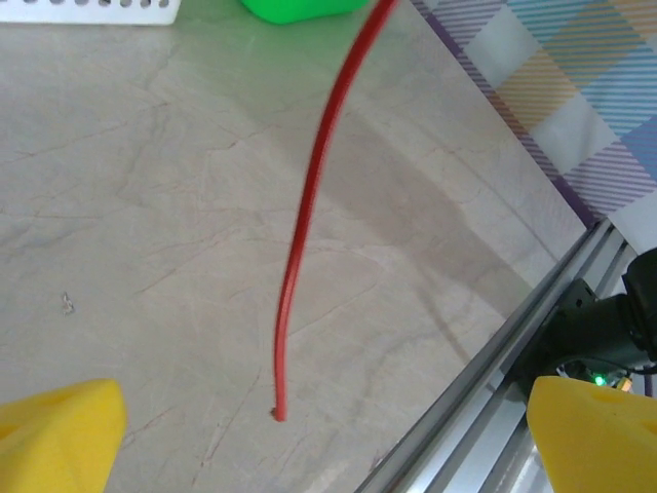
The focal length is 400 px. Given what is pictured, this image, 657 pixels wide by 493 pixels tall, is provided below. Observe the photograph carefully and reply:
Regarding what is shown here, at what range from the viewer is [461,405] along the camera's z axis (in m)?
0.294

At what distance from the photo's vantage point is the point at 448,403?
11.38 inches

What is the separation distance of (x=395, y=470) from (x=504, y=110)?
1.991 feet

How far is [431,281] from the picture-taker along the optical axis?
340 millimetres

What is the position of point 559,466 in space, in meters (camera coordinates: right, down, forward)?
(0.050, 0.046, 0.083)

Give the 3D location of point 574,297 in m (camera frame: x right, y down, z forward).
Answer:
(0.272, 0.053, 0.432)

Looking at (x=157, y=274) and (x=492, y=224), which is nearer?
(x=157, y=274)

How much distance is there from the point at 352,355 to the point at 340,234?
9.4 cm

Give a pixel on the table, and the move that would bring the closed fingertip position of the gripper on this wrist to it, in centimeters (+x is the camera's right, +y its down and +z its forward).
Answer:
(133,236), offset (-10.9, -4.2, 13.8)

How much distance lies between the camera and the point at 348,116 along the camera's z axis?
0.392 m

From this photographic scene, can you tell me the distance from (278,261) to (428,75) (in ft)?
1.265

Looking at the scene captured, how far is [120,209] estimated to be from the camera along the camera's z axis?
23.5 centimetres

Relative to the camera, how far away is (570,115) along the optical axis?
23.56 inches

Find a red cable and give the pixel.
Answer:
(306, 211)

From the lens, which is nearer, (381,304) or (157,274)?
(157,274)

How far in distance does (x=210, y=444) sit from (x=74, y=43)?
272 mm

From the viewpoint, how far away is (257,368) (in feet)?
0.759

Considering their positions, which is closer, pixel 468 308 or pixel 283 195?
pixel 283 195

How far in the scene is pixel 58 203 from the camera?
218mm
